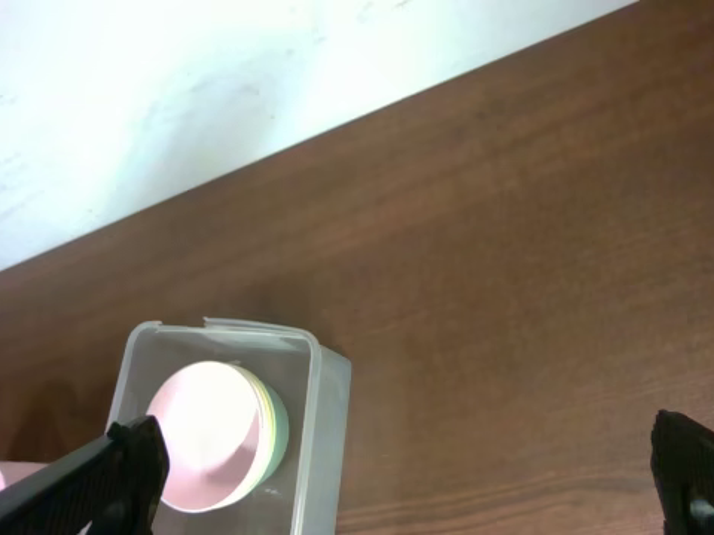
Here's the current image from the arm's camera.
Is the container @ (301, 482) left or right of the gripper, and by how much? 72mm to the left
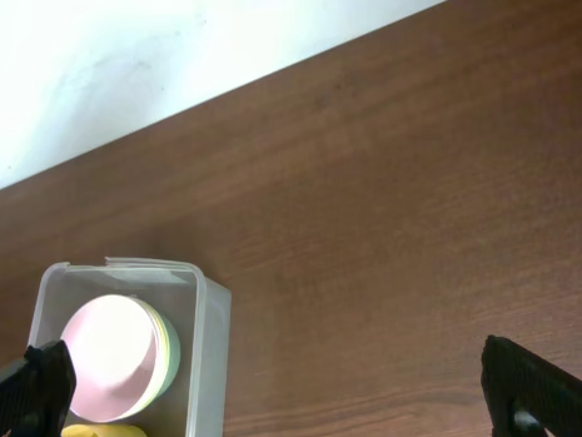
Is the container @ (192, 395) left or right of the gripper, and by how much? 66mm to the left
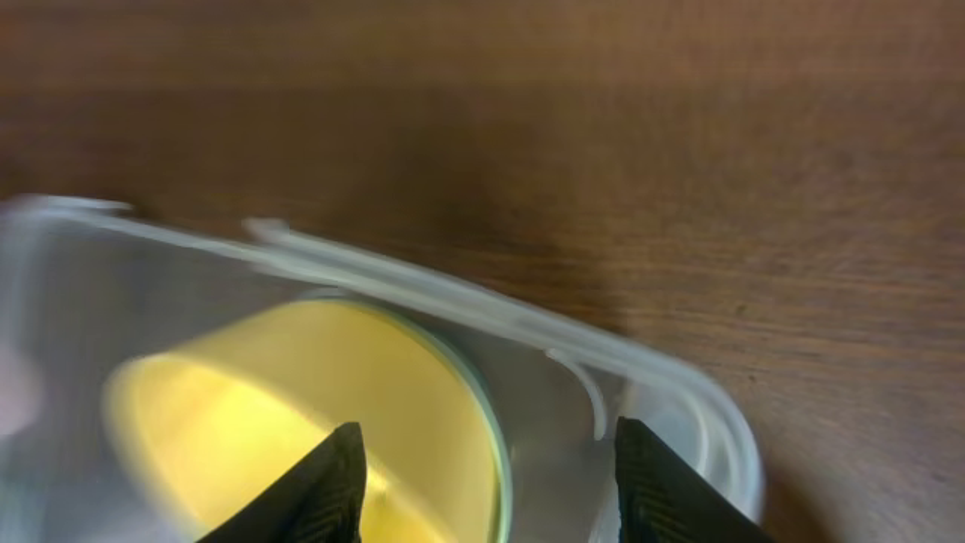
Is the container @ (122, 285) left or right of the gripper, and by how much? 180mm to the left
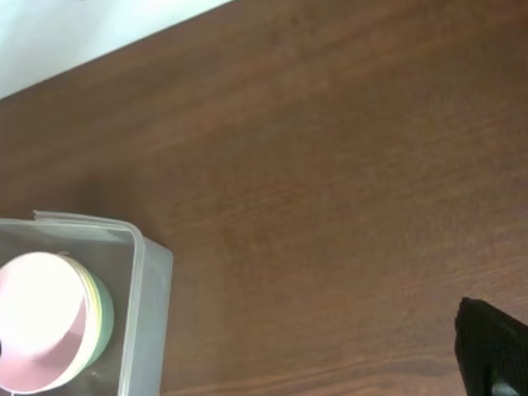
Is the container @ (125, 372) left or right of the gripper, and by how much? 72mm to the left
